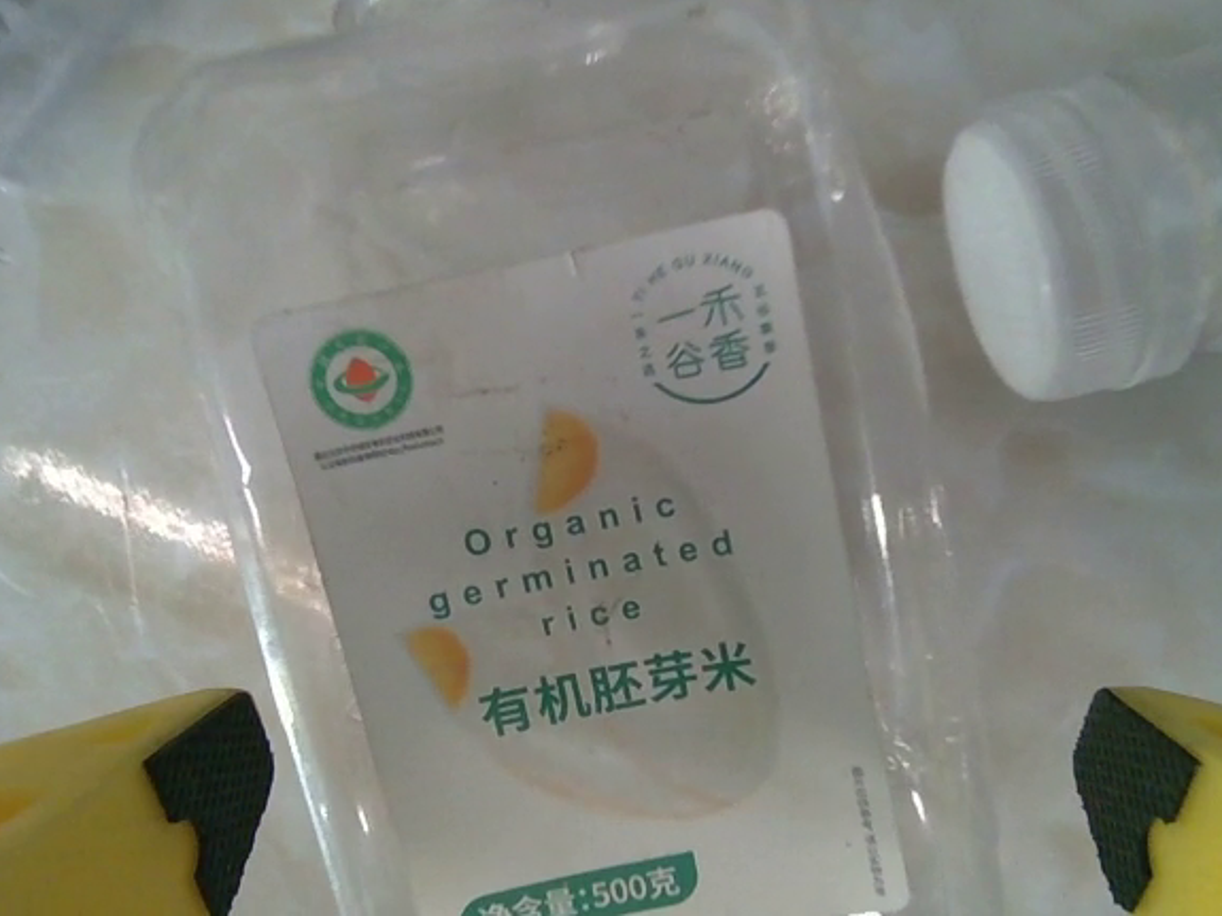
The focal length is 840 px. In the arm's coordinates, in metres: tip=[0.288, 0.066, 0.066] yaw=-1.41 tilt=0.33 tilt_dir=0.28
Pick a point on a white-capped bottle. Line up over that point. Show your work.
White-capped bottle: pixel (1095, 236)
Spot straight below the gripper: (685, 574)
Error right in the image ≈ 0.053 m
Error up in the image ≈ 0.055 m
Image right, in the arm's axes = (cos(yaw), sin(yaw)) = (cos(-1.41), sin(-1.41)) = (0.160, -0.987)
Image up, in the arm's axes = (-sin(yaw), cos(yaw)) = (0.987, 0.160)
Move = error right × image right + error up × image up = 0.053 × (0.160, -0.987) + 0.055 × (0.987, 0.160) = (0.063, -0.044) m
Target = tip + move = (0.288, 0.066) + (0.063, -0.044) = (0.351, 0.022) m
Distance to move = √(0.063² + (-0.044)²) = 0.077 m
Lined up already (within 0.02 m)? 0.077 ≥ 0.02, so no
